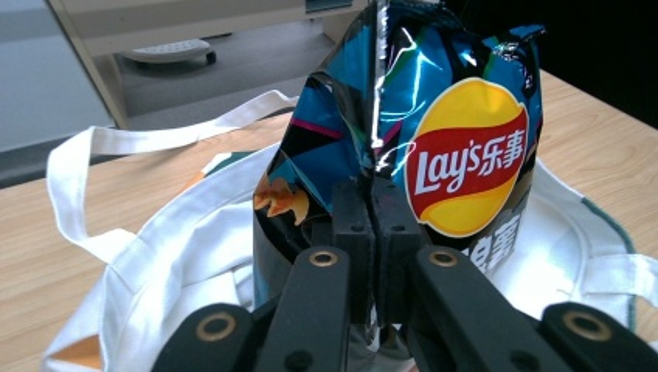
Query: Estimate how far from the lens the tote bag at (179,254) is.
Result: 22.3cm
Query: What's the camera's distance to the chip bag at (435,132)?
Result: 10.6cm
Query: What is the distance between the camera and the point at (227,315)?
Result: 5.9cm
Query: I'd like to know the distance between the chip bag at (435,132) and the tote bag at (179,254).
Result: 18.8cm
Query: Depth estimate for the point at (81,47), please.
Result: 107.1cm
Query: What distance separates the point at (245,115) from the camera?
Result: 39.5cm
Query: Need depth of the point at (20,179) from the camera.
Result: 114.9cm
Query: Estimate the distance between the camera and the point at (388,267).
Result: 8.0cm
